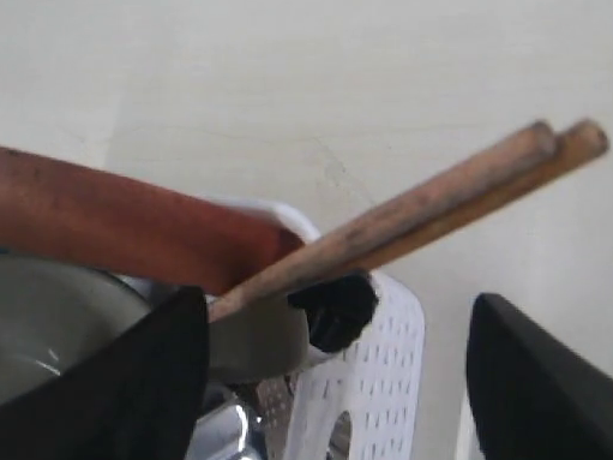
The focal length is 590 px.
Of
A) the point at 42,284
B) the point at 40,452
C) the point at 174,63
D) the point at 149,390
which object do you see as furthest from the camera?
the point at 174,63

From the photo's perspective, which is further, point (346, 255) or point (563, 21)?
point (563, 21)

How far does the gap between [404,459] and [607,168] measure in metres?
0.116

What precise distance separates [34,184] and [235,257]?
0.043 meters

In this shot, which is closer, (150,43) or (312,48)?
(312,48)

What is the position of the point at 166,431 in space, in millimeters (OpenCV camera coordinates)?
(-22, 32, 99)

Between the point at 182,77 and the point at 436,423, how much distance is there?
206 millimetres

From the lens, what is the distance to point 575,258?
0.629ft

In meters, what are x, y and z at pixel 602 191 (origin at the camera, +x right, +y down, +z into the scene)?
(0.096, -0.013, 0.191)

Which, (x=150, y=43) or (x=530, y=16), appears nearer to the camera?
(x=530, y=16)

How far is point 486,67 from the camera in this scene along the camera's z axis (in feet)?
0.720

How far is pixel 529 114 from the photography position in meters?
0.208

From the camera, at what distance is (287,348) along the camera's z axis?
138mm

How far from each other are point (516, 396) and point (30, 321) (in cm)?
19.1

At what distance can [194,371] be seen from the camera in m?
0.113

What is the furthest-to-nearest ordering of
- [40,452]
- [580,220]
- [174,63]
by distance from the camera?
[174,63] → [580,220] → [40,452]

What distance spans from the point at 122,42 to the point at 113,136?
57 mm

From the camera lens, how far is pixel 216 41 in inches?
11.69

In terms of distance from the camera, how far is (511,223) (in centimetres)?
20.4

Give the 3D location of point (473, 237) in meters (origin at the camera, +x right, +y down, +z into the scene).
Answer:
(0.059, 0.003, 0.210)

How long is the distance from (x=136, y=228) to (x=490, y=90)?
0.487ft

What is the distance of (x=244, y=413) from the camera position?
0.158 metres

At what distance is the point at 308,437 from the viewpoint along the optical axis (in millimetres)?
146
